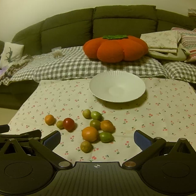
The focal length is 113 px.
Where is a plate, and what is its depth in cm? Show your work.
Location: (117, 86)
Edges: (89, 85), (145, 87)
Size in the image = sqrt((145 - 89)^2 + (87 - 85)^2) = 56 px
Actual size: about 20.9 cm
Distance = focal length * actual size / size in the image = 113 * 20.9 / 56 = 42.2 cm
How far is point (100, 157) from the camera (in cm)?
24.8
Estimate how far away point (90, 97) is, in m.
0.42
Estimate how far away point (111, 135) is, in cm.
27.6
